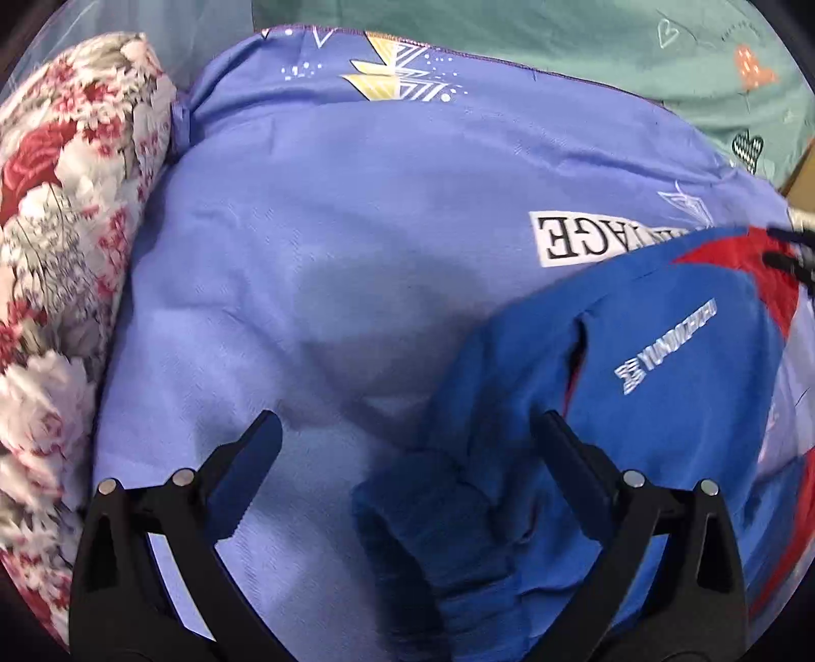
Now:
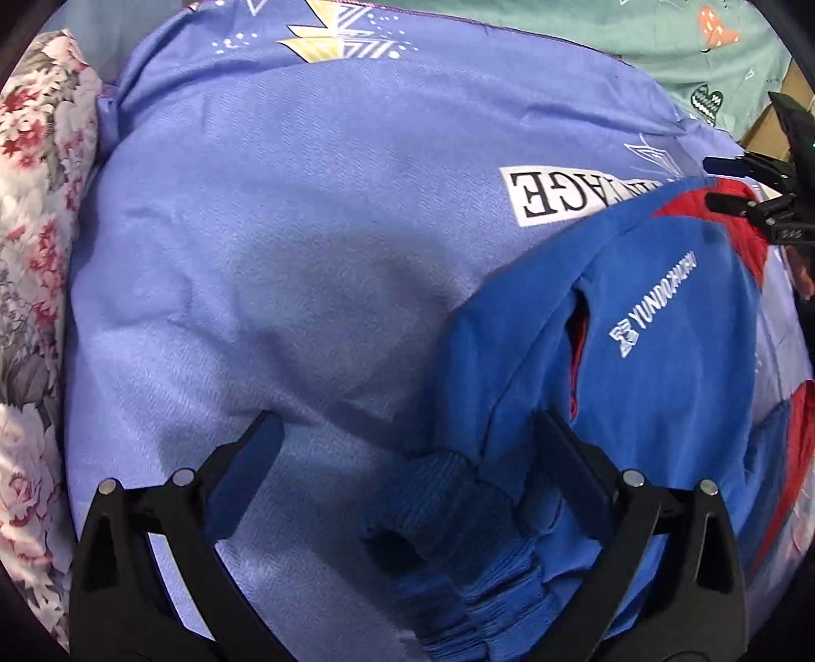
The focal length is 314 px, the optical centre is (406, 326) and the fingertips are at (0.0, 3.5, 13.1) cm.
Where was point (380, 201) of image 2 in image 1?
[418, 232]
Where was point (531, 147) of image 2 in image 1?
[562, 193]
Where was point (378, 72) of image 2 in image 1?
[428, 115]
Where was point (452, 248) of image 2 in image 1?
[477, 279]
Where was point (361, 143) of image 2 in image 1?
[407, 179]
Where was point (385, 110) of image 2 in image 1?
[431, 151]
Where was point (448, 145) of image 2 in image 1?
[485, 188]
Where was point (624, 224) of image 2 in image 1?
[640, 269]
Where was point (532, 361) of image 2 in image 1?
[531, 382]
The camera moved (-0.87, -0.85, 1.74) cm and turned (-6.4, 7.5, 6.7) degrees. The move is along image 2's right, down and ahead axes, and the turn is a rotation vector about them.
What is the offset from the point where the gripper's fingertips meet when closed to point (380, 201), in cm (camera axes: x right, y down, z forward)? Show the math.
In image 1: (418, 232)
Lens distortion: too large to triangulate
Estimated depth ~ 13.8 cm
Right of the camera ~ -1.2 cm
Down from the camera ~ -5.8 cm
Offset = (right, down, depth) - fingertips = (-1.2, -5.8, 13.8) - (0.0, 3.5, 13.1) = (-1.2, -9.3, 0.7) cm
Between the fingers? no
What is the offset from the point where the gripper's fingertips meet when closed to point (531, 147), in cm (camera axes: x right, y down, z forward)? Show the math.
In image 1: (562, 193)
Lens distortion: noticeable, but triangulation still works here
Without the rotation = (562, 193) rotated by (6.4, -7.5, -6.7) degrees = (503, 142)
Disparity in x = 503 - 531 = -28 px
Pixels from centre = 503 - 406 = 97 px
Depth = (focal length * move right - pixels from centre * move ahead) / disparity = (314 * (-0.87) - 97 * 1.74) / (-28) = (-273.18 - 168.78) / (-28) = -441.96 / (-28) = 15.8 cm
Right of the camera ~ 7.6 cm
Down from the camera ~ -10.9 cm
Offset = (right, down, depth) - fingertips = (7.6, -10.9, 15.8) - (0.0, 3.5, 13.1) = (7.6, -14.4, 2.7) cm
Between the fingers? no
